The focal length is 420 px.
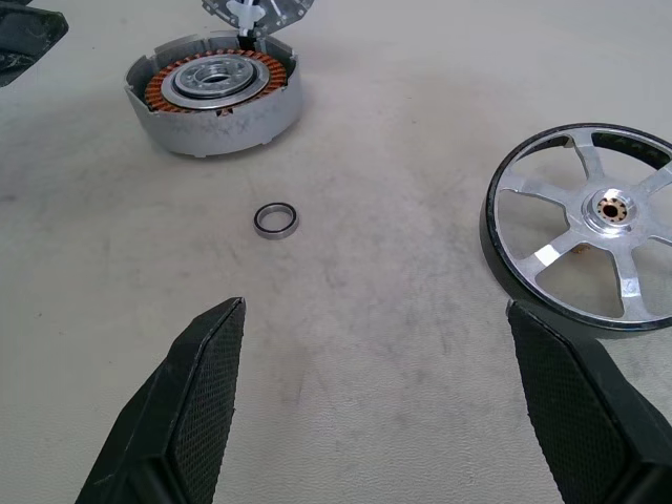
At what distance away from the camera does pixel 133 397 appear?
69 millimetres

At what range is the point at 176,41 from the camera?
9.50 inches

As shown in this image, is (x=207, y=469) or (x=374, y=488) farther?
(x=374, y=488)

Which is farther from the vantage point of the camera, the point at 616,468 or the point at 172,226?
the point at 172,226

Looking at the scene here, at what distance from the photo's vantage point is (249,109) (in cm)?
19.5

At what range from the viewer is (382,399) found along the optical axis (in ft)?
0.445

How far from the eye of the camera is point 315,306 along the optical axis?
15.7cm

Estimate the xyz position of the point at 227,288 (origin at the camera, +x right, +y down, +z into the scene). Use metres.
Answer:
(-0.041, 0.015, 0.161)

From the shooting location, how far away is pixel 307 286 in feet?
0.532

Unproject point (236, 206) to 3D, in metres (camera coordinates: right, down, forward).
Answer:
(-0.044, -0.020, 0.190)

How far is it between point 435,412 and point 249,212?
0.371ft

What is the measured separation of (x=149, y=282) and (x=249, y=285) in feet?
0.131

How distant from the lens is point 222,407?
84mm

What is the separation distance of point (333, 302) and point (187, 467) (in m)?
0.097

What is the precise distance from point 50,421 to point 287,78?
0.631 feet

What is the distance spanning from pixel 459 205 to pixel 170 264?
12.8cm

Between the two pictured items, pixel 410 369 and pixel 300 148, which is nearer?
pixel 410 369

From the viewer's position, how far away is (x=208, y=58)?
0.235m

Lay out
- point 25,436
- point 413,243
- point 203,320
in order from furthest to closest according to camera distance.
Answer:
point 413,243 > point 25,436 > point 203,320

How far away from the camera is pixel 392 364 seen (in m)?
0.143

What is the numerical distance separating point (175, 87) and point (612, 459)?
0.230 meters

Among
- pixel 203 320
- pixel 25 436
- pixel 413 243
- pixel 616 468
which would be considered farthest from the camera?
pixel 413 243

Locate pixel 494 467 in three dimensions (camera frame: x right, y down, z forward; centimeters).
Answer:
(4.9, 6.6, 12.2)
